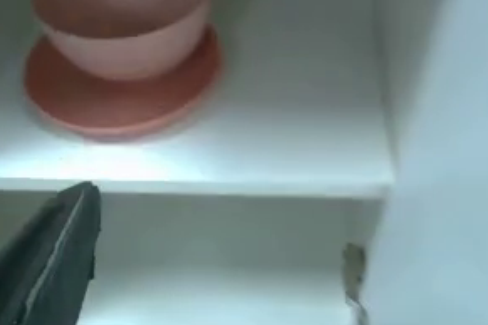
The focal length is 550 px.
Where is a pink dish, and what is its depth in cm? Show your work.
Pixel: (109, 109)
Edges: (27, 91), (215, 80)
Size in the image = sqrt((215 - 27)**2 + (91 - 80)**2) = 188 px
Physical size ~ 15.7 cm
Depth = focal length * physical size / size in the image = 550 * 15.7 / 188 = 45.9 cm
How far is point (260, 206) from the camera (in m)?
0.737
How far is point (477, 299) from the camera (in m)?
0.311
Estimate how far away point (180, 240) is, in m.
0.714
